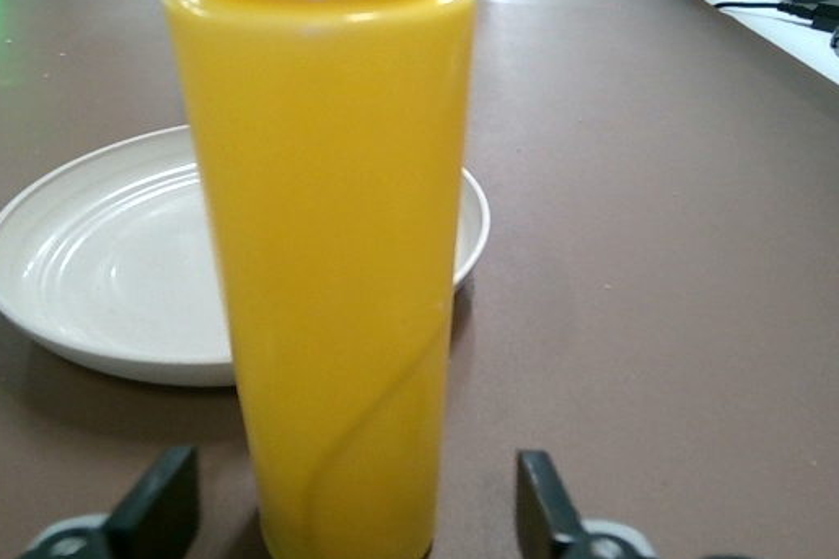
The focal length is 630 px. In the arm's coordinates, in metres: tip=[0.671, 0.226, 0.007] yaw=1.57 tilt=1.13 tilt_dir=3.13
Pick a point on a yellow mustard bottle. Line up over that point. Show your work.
Yellow mustard bottle: at (321, 17)
Going straight down, the gripper lands at: (363, 509)
Gap right in the picture ≈ -0.001 m
Gap up in the picture ≈ -0.028 m (as if seen from straight overhead; perspective puts the point's pixel above the landing spot)
Picture right, in the arm's axes = (cos(yaw), sin(yaw)) = (cos(1.57), sin(1.57)) = (0.001, 1.000)
Picture up, in the arm's axes = (-sin(yaw), cos(yaw)) = (-1.000, 0.001)
Move = gap right × picture right + gap up × picture up = -0.001 × (0.001, 1.000) + (-0.028) × (-1.000, 0.001) = (0.028, -0.001) m
Target = tip + move = (0.671, 0.226) + (0.028, -0.001) = (0.699, 0.225) m
Length of the move = √(0.028² + (-0.001)²) = 0.028 m
Lined up before the move (within 0.02 m)? 0.028 ≥ 0.02, so no
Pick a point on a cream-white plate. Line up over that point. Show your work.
Cream-white plate: at (96, 261)
Going straight down, the gripper lands at: (363, 509)
Gap right in the picture ≈ -0.112 m
Gap up in the picture ≈ 0.107 m
Picture right, in the arm's axes = (cos(yaw), sin(yaw)) = (cos(1.57), sin(1.57)) = (0.001, 1.000)
Picture up, in the arm's axes = (-sin(yaw), cos(yaw)) = (-1.000, 0.001)
Move = gap right × picture right + gap up × picture up = -0.112 × (0.001, 1.000) + 0.107 × (-1.000, 0.001) = (-0.107, -0.112) m
Target = tip + move = (0.671, 0.226) + (-0.107, -0.112) = (0.564, 0.114) m
Length of the move = √((-0.107)² + (-0.112)²) = 0.155 m
Lined up before the move (within 0.02 m)? 0.155 ≥ 0.02, so no
